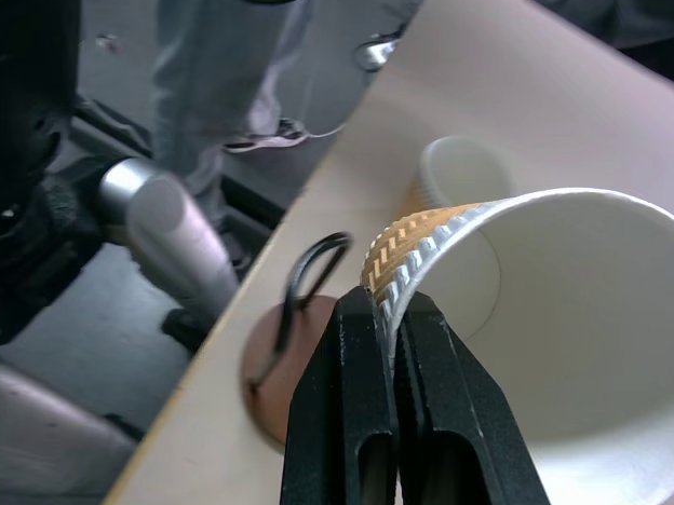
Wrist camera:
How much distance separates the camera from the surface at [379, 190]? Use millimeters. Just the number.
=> 376
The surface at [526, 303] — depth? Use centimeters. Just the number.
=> 14.1
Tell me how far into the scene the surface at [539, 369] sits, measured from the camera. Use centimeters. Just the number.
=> 13.0
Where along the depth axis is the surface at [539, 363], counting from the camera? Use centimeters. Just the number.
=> 13.2
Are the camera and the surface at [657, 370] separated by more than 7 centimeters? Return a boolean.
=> True
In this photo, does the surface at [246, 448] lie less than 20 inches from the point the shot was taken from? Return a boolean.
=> True
